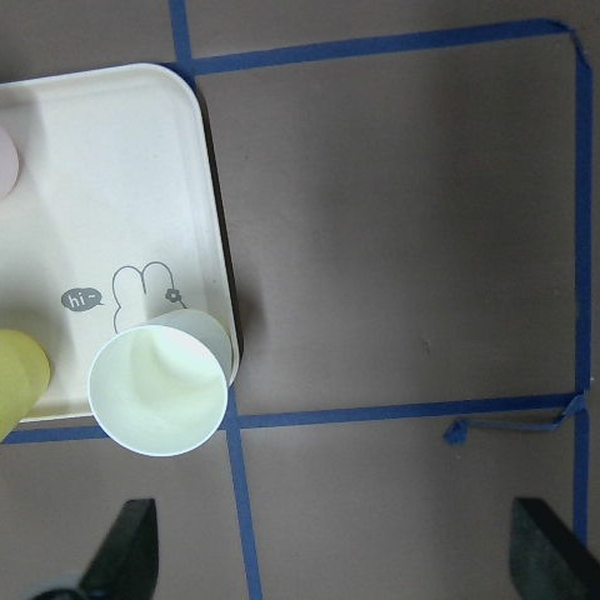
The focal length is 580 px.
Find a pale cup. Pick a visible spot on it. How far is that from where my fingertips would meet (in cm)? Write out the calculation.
Where the fingertips would meet: pixel (339, 509), depth ≈ 16.0 cm
Pale cup: pixel (161, 389), depth ≈ 38.0 cm
Ahead = object depth - fingertip depth = 38.0 - 16.0 = 22.0 cm
Right of the fingertips ≈ -10.0 cm
Down from the fingertips ≈ 0.1 cm
Straight-line distance = √(ahead² + right² + down²) = √(22.0² + (-10.0)² + 0.1²) = 24.2 cm
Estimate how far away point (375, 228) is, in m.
0.370
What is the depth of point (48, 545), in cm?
43.2
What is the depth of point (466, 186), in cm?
36.3
